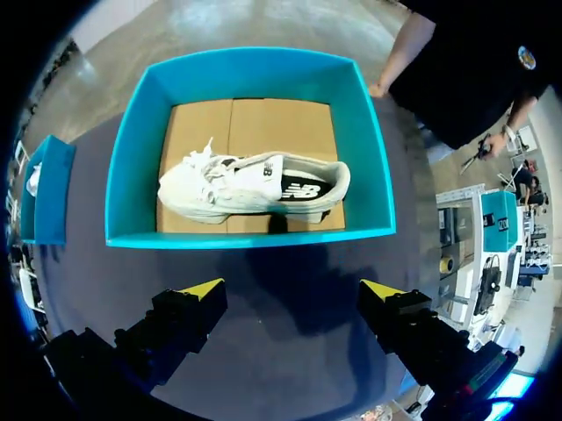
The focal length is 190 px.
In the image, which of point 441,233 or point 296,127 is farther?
point 441,233

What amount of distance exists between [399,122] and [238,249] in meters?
0.505

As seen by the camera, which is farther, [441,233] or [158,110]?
[441,233]

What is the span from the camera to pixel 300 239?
0.607 feet

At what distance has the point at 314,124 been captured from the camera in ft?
1.106

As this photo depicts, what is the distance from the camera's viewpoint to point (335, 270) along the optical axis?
1.079 feet

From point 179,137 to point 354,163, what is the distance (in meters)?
0.329

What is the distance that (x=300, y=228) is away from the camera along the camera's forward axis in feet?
1.046

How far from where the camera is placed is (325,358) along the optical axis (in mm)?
310

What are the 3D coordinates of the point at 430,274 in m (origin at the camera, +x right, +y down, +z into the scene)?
(0.374, 0.161, 0.382)

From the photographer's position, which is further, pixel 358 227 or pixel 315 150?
pixel 315 150

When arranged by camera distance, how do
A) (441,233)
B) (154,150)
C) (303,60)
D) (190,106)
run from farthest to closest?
(441,233)
(190,106)
(154,150)
(303,60)

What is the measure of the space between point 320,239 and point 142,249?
0.330 m

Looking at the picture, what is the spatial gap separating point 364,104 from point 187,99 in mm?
340

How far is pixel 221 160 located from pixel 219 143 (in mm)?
115

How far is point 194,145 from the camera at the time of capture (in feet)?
0.961

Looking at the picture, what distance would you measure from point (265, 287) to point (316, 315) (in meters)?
0.114

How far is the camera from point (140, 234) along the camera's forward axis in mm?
204

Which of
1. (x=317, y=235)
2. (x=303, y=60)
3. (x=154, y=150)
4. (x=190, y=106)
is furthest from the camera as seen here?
(x=190, y=106)

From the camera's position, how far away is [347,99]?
0.891 feet

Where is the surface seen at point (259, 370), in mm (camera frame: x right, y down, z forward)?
(-71, 327, 283)

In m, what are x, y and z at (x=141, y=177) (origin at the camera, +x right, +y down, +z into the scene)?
(-0.248, -0.063, 0.223)

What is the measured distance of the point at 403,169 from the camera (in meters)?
0.381
